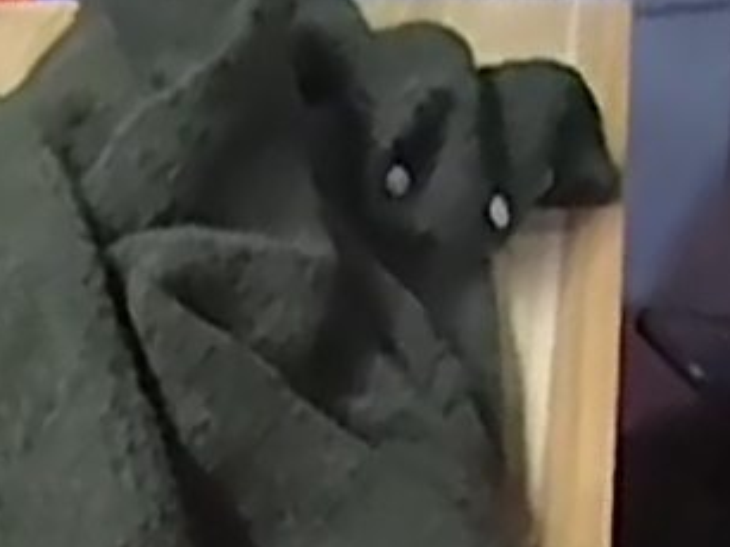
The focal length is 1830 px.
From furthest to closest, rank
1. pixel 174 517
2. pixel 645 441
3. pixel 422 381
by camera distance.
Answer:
pixel 645 441 > pixel 422 381 > pixel 174 517

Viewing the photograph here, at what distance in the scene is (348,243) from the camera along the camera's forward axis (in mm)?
757

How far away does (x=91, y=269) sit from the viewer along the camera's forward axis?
667 millimetres

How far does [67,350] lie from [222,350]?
0.057m

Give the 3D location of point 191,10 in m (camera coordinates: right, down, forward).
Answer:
(-0.079, -0.119, 0.840)

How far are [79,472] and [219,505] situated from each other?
0.053 meters

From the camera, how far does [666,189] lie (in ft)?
3.979

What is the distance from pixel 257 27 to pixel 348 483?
0.202 m

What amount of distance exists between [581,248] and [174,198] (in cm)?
20.1

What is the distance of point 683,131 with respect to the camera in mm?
1186

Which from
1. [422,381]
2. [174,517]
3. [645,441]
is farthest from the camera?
[645,441]

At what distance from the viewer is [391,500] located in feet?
2.136

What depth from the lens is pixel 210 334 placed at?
663 mm

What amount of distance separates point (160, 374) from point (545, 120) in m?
0.242

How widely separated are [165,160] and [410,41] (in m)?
0.176

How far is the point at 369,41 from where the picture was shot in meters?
0.825

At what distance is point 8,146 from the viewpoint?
28.29 inches

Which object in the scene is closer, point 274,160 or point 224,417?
point 224,417

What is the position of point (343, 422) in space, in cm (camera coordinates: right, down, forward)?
(-0.8, 5.6, 69.1)

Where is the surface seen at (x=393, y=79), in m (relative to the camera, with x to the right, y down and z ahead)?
(0.013, -0.086, 0.818)

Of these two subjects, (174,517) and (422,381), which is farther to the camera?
(422,381)

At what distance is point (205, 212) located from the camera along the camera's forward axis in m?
0.710

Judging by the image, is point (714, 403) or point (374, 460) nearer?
point (374, 460)
